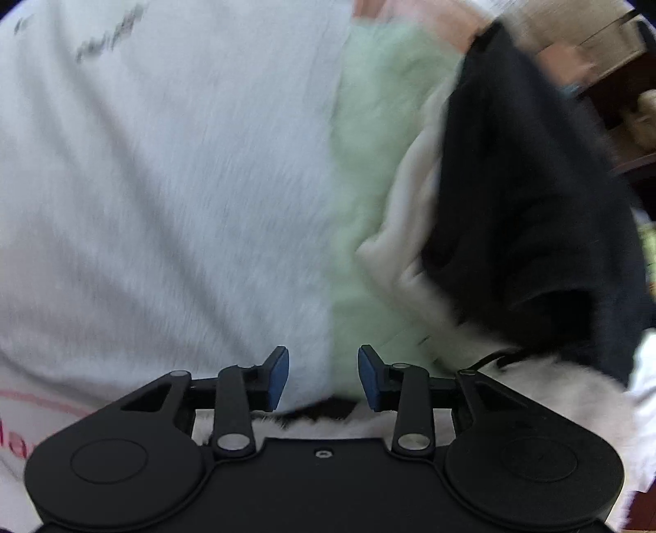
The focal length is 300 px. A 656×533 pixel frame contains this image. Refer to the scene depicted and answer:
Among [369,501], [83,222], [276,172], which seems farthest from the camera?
[276,172]

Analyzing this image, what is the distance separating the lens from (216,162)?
189 mm

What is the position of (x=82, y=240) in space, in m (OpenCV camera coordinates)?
(-0.149, -0.027, 0.145)

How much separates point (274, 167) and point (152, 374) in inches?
6.25

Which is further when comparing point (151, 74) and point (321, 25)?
point (321, 25)

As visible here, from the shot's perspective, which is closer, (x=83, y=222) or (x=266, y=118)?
(x=83, y=222)

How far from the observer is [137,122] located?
169mm

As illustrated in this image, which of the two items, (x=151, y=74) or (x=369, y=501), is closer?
(x=369, y=501)

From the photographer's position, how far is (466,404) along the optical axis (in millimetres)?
71

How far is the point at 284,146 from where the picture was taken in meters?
0.210

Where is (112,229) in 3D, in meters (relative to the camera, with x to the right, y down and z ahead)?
(-0.130, -0.033, 0.155)

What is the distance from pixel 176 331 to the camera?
0.535 feet

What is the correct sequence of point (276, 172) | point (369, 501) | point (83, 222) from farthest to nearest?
point (276, 172), point (83, 222), point (369, 501)

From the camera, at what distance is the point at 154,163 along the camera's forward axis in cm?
17.1

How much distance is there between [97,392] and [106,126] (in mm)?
183

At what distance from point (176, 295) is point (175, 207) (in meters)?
0.056

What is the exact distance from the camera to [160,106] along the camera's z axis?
0.585 feet

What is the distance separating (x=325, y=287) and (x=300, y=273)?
0.061 ft

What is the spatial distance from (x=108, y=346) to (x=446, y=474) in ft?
0.591

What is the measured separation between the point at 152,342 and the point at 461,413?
162 millimetres

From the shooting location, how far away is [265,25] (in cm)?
23.2

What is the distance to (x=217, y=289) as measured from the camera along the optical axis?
17.6 cm

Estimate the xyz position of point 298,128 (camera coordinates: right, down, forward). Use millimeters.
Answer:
(-17, -123, 218)
